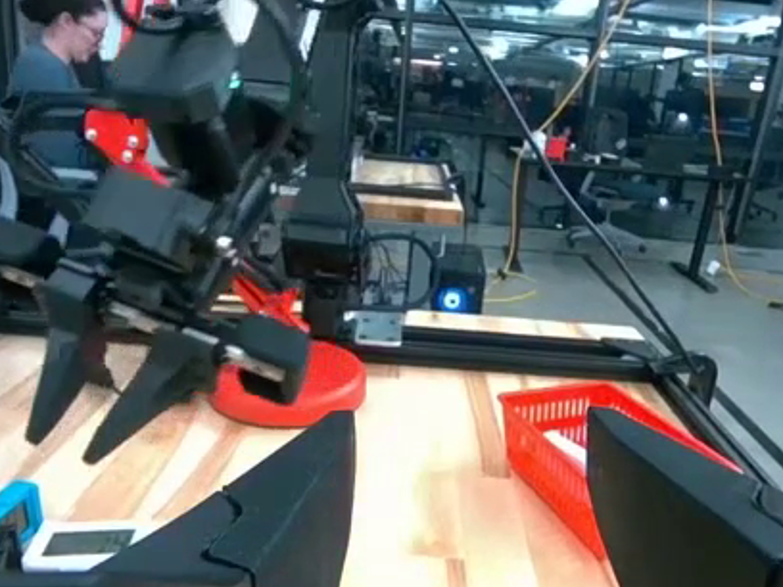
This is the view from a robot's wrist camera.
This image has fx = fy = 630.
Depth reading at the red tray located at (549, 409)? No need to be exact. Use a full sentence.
The z-distance from the camera to the red tray located at (549, 409) is 517 mm.
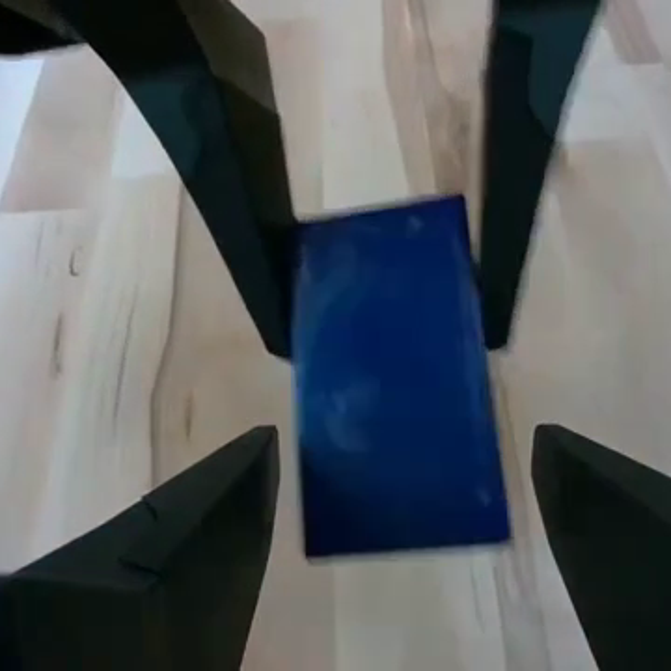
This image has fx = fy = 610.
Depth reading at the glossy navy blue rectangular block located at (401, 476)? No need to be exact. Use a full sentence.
The z-distance from the camera to the glossy navy blue rectangular block located at (401, 476) is 98 mm.
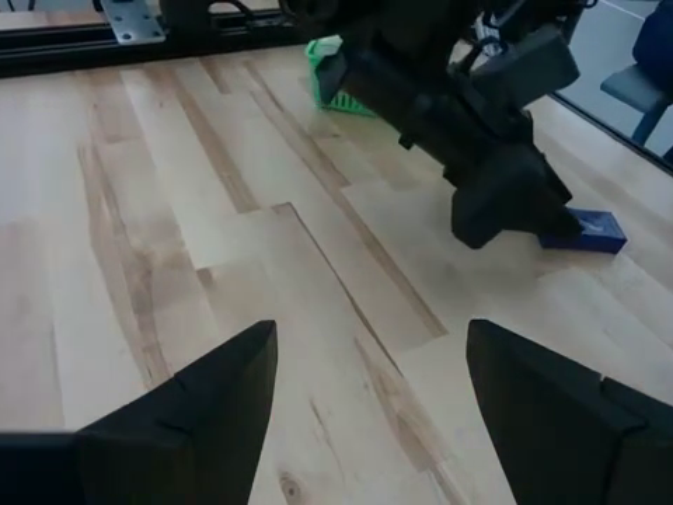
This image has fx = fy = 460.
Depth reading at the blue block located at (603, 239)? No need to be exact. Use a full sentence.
The z-distance from the camera to the blue block located at (603, 239) is 345 mm.
